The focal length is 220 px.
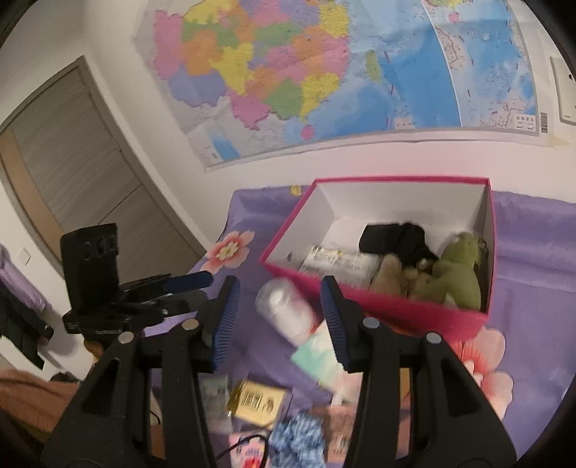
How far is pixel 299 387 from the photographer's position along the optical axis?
0.22 meters

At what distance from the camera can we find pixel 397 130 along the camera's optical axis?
27.4cm

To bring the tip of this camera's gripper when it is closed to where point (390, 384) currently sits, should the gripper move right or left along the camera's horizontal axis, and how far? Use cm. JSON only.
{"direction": "right", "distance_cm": 3.2}

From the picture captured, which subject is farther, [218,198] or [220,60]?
[218,198]

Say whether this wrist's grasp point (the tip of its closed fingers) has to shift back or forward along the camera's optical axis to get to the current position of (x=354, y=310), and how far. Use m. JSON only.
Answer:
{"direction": "back", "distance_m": 0.041}

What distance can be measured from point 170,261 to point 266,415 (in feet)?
4.64

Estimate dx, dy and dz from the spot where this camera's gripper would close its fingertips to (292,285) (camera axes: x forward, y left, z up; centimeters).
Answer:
(9.1, -1.3, -2.4)

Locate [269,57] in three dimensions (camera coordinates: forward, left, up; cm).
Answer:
(30.9, 1.8, 29.8)

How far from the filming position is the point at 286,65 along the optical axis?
0.999 feet

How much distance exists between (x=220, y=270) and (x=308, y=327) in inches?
12.49

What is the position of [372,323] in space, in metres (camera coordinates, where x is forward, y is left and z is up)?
(0.076, -0.036, -0.038)

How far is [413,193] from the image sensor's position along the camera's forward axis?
0.27m

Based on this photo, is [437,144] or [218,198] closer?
[437,144]

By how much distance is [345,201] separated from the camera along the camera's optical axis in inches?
14.63

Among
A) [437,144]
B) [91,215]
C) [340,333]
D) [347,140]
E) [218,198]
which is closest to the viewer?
[340,333]

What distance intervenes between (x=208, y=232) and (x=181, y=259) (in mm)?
307

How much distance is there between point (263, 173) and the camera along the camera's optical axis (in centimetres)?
57.4

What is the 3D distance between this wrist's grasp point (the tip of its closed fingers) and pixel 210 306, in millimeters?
52

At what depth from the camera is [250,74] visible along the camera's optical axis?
36.1 cm

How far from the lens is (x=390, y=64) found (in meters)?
0.21

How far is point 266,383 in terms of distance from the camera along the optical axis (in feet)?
0.79

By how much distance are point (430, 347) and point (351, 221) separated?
34.9 cm

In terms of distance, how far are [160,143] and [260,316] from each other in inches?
38.52

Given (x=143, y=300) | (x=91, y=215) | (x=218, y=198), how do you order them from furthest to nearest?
(x=91, y=215) > (x=218, y=198) > (x=143, y=300)

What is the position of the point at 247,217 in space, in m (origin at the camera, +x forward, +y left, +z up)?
(0.637, 0.091, 0.027)

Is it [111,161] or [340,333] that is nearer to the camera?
[340,333]

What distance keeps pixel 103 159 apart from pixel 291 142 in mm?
1312
